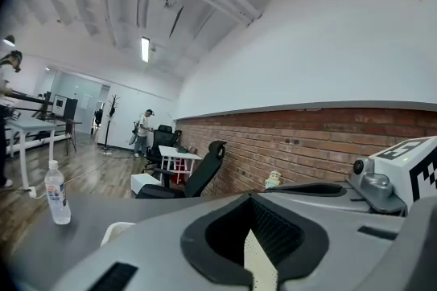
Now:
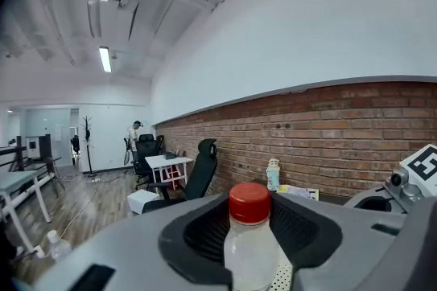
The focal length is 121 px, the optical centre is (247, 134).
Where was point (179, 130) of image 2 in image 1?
[197, 129]
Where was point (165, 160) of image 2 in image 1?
[176, 152]
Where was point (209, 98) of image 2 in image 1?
[229, 103]
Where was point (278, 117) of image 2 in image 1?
[289, 132]
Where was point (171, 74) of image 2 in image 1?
[201, 76]
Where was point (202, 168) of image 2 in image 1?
[206, 167]
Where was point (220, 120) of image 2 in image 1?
[234, 126]
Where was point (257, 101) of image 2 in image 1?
[273, 114]
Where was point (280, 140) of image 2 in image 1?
[286, 155]
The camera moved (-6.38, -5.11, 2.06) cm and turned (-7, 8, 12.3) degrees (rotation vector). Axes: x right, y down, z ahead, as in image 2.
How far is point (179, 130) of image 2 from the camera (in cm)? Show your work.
In image 1: (197, 129)
Lens distortion: too large to triangulate
Depth ~ 207.8 cm
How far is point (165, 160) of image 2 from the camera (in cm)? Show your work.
In image 1: (176, 152)
Lens distortion: too large to triangulate
Depth ~ 166.9 cm
